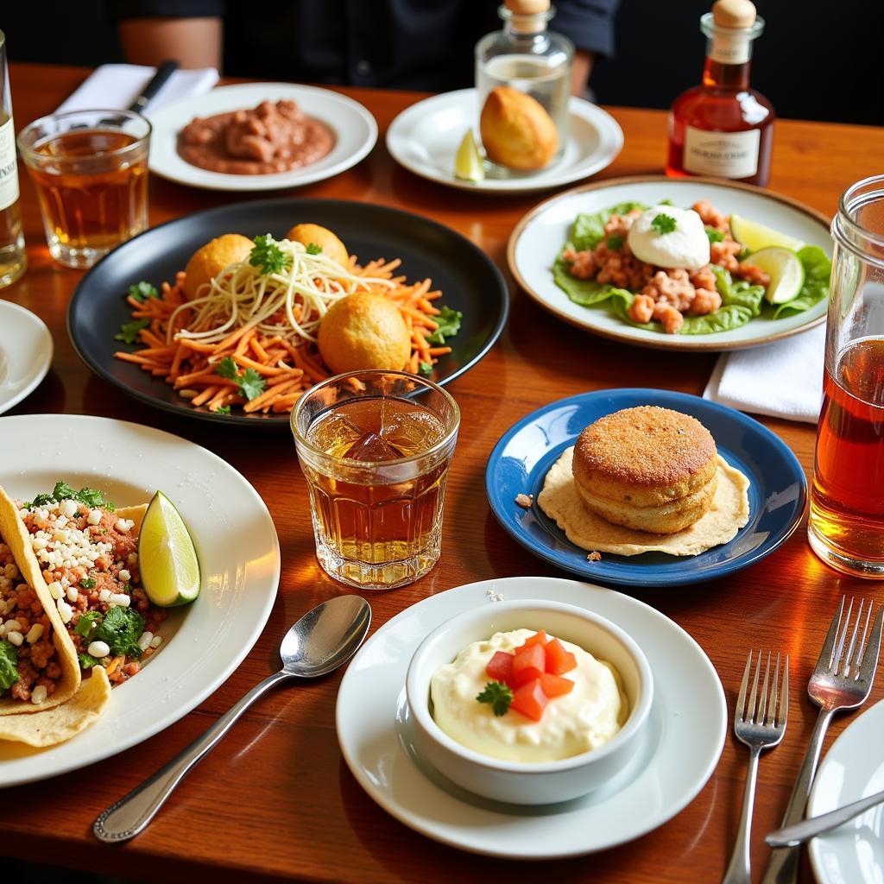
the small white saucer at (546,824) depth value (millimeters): 627
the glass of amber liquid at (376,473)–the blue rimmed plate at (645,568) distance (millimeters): 135
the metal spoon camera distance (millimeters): 710
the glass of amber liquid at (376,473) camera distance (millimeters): 728
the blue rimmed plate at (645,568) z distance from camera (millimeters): 750
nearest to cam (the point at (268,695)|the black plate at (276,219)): point at (268,695)
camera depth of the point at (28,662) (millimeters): 696
